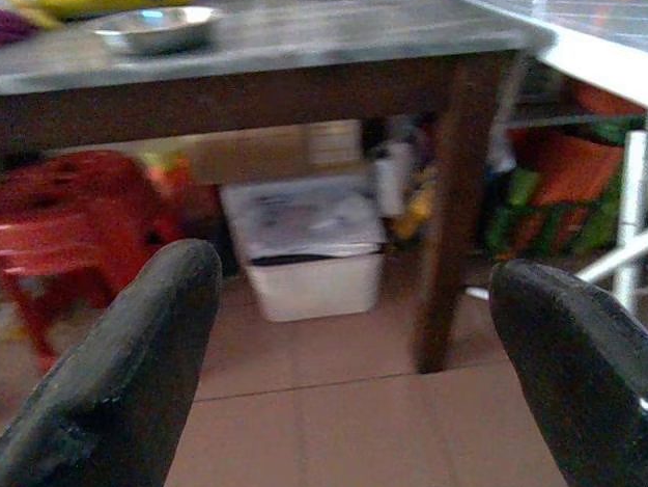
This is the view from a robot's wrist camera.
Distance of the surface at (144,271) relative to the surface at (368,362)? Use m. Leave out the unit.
0.919
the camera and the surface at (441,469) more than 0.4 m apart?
yep
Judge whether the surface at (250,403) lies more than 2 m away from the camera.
nope
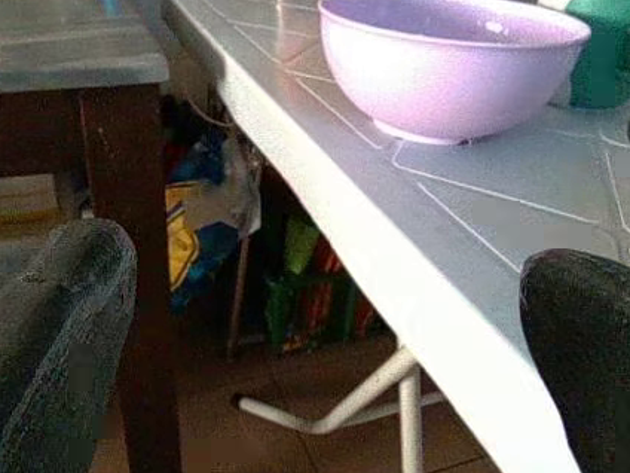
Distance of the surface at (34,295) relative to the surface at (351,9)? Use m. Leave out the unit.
0.324
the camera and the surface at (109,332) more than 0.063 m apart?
yep
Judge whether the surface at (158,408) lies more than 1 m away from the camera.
nope
